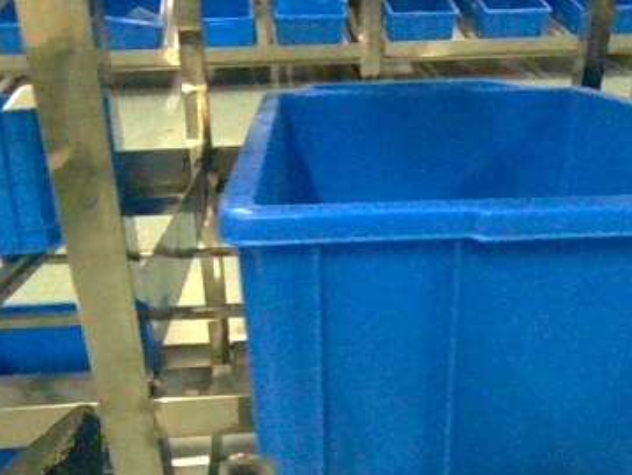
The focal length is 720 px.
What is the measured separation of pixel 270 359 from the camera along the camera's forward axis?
0.36m

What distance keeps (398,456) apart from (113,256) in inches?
8.24

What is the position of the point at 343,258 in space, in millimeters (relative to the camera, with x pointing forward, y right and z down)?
(331, 13, 10)

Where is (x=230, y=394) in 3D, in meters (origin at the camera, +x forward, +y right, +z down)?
(0.511, -0.061, 0.113)

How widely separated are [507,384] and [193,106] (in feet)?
2.73

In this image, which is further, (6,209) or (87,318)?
(6,209)

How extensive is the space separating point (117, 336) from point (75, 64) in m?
0.17

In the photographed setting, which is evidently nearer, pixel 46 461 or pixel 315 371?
pixel 46 461

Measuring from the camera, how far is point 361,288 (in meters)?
0.34

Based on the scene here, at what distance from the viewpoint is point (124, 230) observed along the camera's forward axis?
44.5cm

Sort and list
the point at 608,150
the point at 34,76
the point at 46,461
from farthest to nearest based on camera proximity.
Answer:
the point at 608,150 > the point at 34,76 > the point at 46,461

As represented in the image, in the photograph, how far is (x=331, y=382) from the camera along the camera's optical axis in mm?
357

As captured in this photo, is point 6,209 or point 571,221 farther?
point 6,209

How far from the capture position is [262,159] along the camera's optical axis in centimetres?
42.2

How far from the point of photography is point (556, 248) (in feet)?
1.09

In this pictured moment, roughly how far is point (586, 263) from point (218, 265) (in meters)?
0.91

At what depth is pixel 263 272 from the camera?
338 mm

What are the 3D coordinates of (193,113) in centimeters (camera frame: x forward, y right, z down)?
(109.3, -18.3, -18.5)

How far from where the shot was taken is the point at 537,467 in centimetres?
38.3

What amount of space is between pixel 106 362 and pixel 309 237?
0.736 ft

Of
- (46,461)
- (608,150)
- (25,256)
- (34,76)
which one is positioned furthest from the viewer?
(25,256)

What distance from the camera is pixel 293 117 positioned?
0.77m

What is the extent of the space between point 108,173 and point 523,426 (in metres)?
0.27
